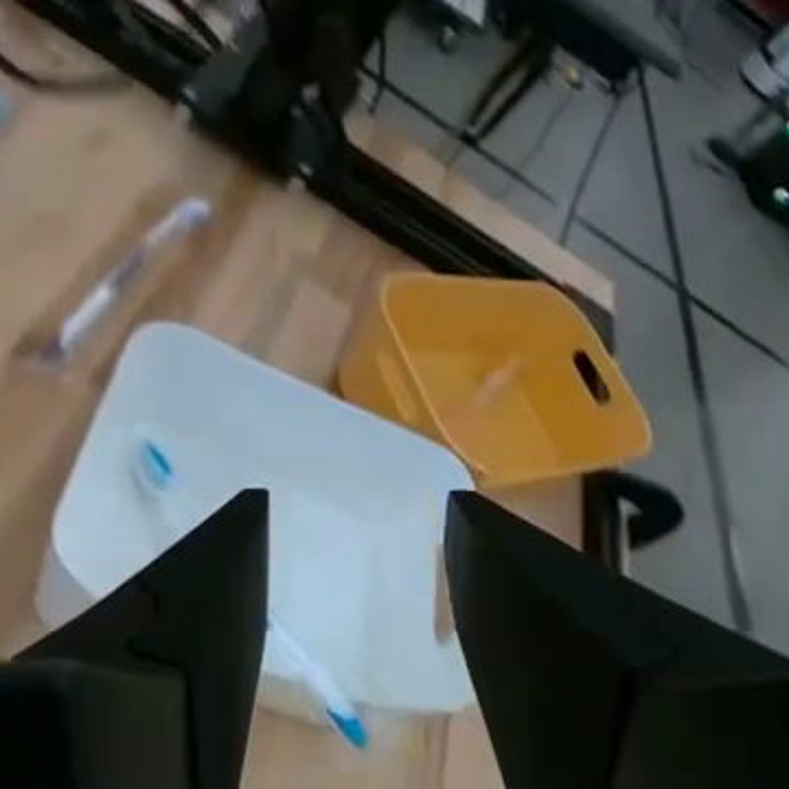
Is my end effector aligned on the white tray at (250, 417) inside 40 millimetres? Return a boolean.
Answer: false
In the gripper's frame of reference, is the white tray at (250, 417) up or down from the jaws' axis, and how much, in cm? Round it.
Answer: down 9 centimetres
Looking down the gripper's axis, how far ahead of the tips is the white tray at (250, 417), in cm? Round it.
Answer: 26 centimetres
